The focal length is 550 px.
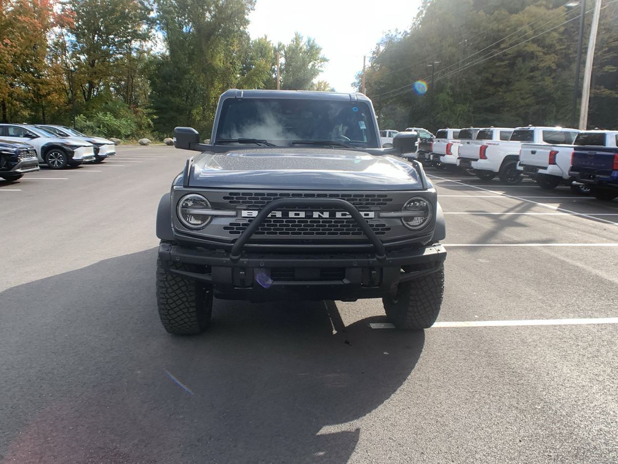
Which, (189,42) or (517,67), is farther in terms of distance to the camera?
(189,42)

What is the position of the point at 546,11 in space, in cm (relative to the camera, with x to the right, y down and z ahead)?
(2205, -2046, 5099)

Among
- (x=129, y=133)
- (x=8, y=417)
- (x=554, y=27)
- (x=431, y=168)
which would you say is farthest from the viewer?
(x=129, y=133)

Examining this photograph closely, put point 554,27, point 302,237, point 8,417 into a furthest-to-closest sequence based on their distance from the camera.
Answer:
point 554,27 > point 302,237 > point 8,417

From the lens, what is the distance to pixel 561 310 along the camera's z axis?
17.0 feet

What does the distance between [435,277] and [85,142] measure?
2042 cm

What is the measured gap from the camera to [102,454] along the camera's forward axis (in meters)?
2.70

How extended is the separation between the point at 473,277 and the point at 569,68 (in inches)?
1905

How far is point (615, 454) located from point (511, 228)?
746 centimetres

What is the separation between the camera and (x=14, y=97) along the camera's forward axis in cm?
4048

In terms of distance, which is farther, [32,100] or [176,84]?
[176,84]

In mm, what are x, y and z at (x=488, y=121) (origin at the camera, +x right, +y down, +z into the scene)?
(17535, -10788, 53730)

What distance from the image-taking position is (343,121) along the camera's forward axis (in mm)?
5463

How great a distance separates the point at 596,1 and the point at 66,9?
36.9 metres

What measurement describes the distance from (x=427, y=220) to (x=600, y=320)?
2.27 m

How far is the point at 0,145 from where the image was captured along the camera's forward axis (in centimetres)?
1475

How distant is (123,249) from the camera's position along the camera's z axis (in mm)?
7367

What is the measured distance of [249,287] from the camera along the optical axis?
3566 mm

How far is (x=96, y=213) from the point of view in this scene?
10504 mm

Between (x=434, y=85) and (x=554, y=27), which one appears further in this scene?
(x=434, y=85)

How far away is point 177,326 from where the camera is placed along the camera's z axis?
411 cm

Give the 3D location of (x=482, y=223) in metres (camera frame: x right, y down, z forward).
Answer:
(3.26, -0.16, 10.30)

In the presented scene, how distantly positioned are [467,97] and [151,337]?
54.9 meters
